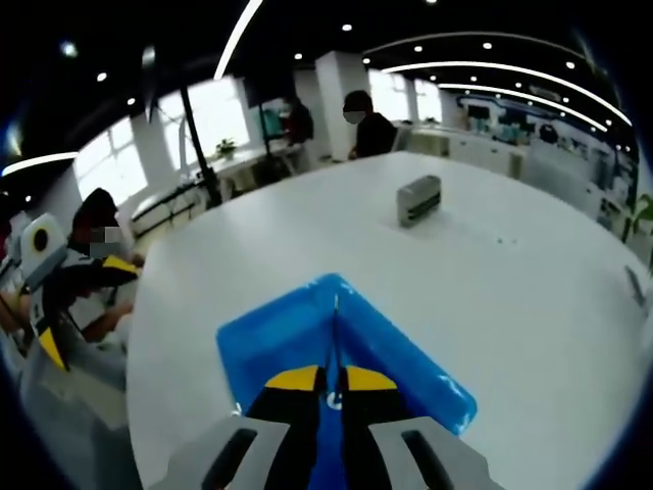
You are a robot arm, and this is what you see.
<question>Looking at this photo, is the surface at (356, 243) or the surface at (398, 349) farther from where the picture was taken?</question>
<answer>surface at (356, 243)</answer>
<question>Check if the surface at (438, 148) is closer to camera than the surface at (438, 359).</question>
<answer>no</answer>
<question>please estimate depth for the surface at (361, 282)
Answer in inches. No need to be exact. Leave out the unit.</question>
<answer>10</answer>
